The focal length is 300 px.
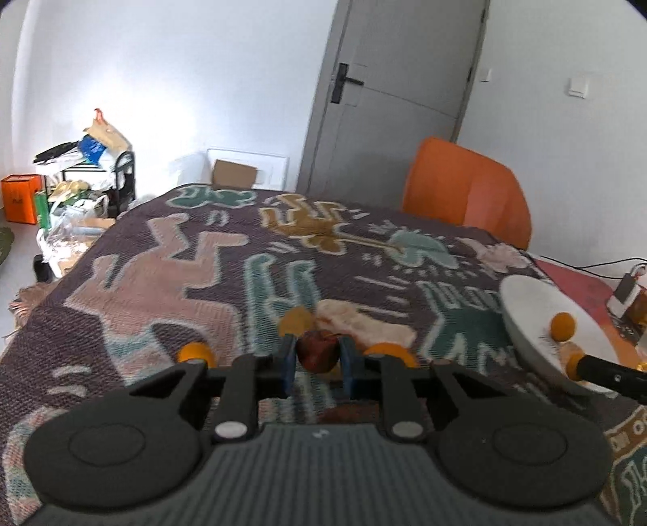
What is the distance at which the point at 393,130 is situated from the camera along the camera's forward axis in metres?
1.557

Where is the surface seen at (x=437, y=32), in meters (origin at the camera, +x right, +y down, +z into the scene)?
(0.674, -1.364, 1.217)

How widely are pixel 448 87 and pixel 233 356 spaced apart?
1.856 meters

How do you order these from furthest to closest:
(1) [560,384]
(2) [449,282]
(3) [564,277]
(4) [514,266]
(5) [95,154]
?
1. (5) [95,154]
2. (3) [564,277]
3. (4) [514,266]
4. (2) [449,282]
5. (1) [560,384]

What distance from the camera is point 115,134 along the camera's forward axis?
1291 millimetres

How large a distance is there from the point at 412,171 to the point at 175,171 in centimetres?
123.4

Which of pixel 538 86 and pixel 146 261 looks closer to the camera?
pixel 146 261

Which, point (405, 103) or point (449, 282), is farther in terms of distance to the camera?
point (405, 103)

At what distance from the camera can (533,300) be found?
1.074ft

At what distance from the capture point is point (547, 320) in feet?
1.042

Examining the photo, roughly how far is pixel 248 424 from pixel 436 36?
1.931 metres

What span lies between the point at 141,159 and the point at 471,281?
1.813 metres

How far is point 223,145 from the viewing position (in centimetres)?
151.4

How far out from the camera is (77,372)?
0.483 feet

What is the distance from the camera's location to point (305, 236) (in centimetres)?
37.4

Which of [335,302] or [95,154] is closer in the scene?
[335,302]

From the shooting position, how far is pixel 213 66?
1.264 m

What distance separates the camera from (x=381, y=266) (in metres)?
0.352

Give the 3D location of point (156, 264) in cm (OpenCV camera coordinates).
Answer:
(-16.1, -0.6, 26.5)

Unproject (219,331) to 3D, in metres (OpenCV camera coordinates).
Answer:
(-0.076, 0.045, 0.214)

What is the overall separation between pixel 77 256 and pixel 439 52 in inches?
80.36

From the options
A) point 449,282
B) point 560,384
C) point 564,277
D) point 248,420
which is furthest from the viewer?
point 564,277

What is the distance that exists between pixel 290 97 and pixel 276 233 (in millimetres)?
1367
